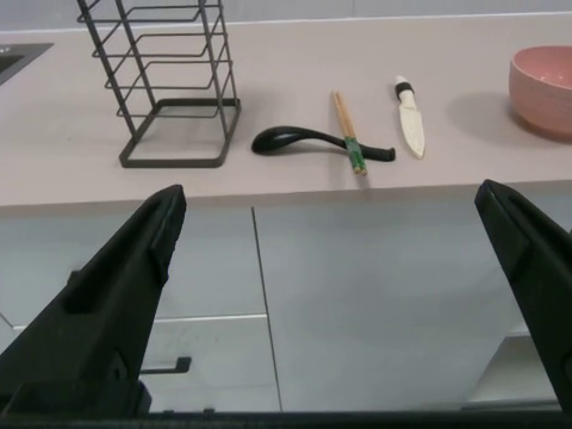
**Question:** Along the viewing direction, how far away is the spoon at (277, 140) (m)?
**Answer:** About 0.443 meters.

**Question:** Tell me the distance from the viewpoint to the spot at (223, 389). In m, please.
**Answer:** The depth is 0.715 meters.

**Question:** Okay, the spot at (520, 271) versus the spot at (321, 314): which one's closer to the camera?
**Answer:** The spot at (520, 271) is nearer.

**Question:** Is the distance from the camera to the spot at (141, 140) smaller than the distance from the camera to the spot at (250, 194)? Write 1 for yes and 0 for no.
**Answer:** 0

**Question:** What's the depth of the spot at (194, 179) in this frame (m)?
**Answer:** I'd estimate 0.423 meters.

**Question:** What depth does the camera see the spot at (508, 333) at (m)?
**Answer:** 0.610 meters, roughly.

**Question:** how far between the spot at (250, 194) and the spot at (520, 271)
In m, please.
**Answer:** Around 0.316 meters.

